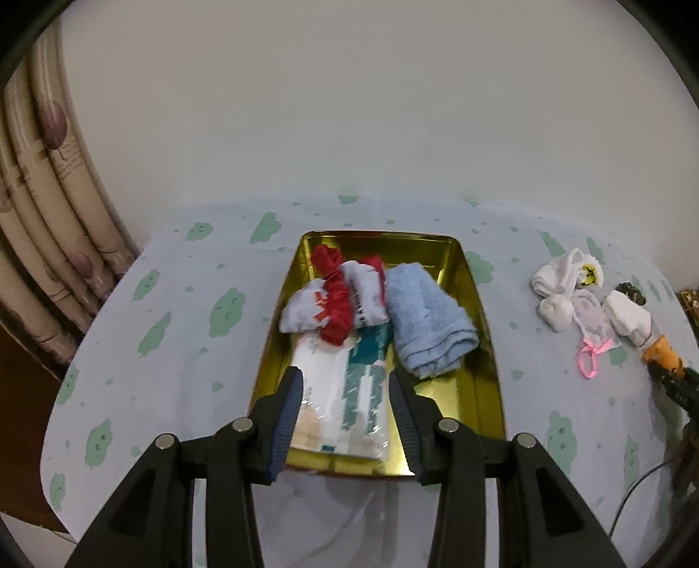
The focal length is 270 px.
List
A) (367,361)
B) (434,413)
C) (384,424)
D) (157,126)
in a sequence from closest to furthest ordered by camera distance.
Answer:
(434,413), (384,424), (367,361), (157,126)

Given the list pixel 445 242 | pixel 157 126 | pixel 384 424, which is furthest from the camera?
pixel 157 126

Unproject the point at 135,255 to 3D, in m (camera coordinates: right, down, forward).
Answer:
(-0.598, -0.126, 0.590)

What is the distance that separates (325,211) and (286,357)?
26.0 cm

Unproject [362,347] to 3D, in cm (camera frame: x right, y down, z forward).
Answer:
(1.5, 3.9, 22.1)

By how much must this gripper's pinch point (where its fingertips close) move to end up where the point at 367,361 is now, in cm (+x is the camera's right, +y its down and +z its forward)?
(1.8, 1.4, 8.0)

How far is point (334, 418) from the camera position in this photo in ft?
0.594

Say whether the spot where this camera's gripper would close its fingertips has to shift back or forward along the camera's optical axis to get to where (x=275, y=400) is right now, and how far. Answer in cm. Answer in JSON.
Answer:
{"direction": "back", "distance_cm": 4.1}

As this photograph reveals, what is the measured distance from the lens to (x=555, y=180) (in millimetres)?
325

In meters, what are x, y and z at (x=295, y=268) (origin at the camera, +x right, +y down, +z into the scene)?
(-0.049, -0.031, 0.262)

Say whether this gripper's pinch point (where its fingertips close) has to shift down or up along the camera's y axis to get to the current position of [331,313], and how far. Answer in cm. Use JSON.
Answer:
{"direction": "up", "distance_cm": 2.4}

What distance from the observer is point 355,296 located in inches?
8.84

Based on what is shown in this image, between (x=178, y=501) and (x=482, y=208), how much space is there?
1.591ft

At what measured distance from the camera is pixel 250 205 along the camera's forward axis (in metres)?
0.434

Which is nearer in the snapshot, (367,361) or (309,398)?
(309,398)

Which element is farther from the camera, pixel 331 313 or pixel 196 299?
pixel 196 299

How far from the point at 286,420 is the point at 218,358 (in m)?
0.192

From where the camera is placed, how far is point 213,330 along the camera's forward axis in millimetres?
268

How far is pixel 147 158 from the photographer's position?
379 mm

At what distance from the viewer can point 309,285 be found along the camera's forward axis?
25.0 cm

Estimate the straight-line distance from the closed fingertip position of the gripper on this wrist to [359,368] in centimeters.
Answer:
7.9

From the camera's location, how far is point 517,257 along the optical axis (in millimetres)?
321

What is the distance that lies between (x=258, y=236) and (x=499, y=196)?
39.6 cm

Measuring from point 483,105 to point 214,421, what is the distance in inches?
19.87

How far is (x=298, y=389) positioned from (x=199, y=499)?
15.3 cm

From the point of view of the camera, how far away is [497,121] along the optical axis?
0.941 feet

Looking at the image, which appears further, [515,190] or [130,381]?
[515,190]
